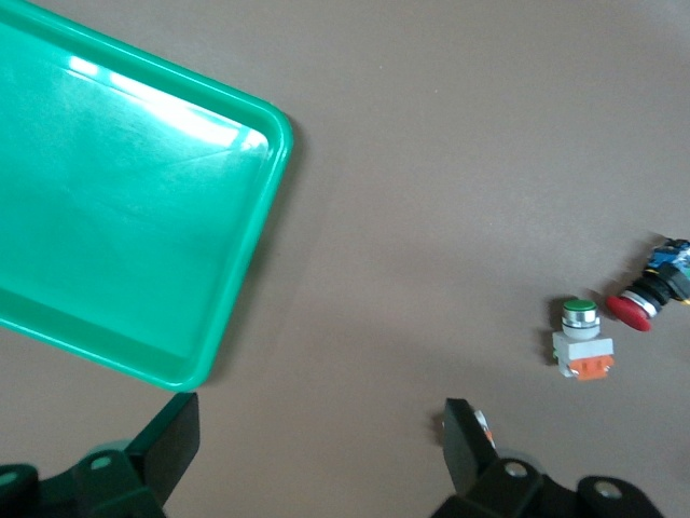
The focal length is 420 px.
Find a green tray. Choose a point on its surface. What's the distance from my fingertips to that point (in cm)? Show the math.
Where the fingertips would meet: pixel (322, 421), depth ~ 16.4 cm
Green tray: pixel (119, 206), depth ~ 35.0 cm
Ahead = object depth - fingertip depth = 35.0 - 16.4 = 18.6 cm
Right of the fingertips ~ -18.3 cm
Down from the fingertips ~ -11.0 cm
Total distance = sqrt(ahead**2 + right**2 + down**2) = sqrt(18.6**2 + (-18.3)**2 + (-11.0)**2) = 28.3 cm
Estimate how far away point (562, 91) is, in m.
0.330
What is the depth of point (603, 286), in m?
0.360
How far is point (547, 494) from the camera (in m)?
0.101
